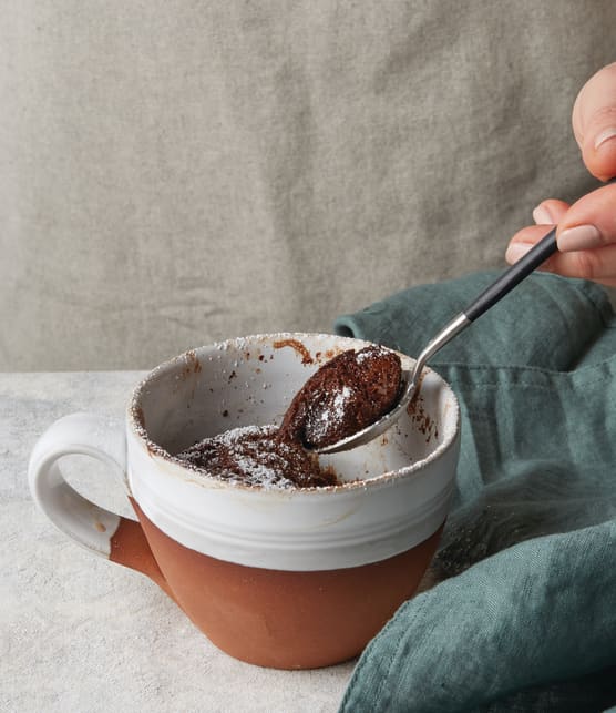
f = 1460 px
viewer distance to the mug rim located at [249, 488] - 43 cm
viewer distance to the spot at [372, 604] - 45 cm
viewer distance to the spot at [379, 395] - 50 cm
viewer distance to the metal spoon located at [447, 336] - 52 cm
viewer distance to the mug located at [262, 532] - 43 cm
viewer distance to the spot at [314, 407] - 51 cm
